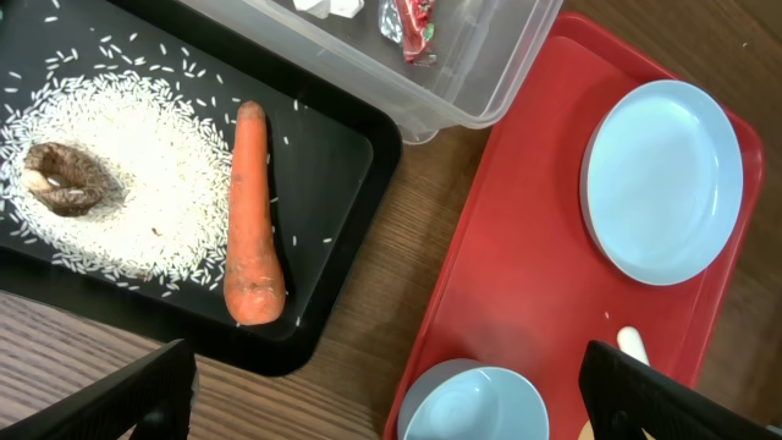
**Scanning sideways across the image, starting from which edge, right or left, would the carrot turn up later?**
Right.

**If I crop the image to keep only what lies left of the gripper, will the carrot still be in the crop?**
Yes.

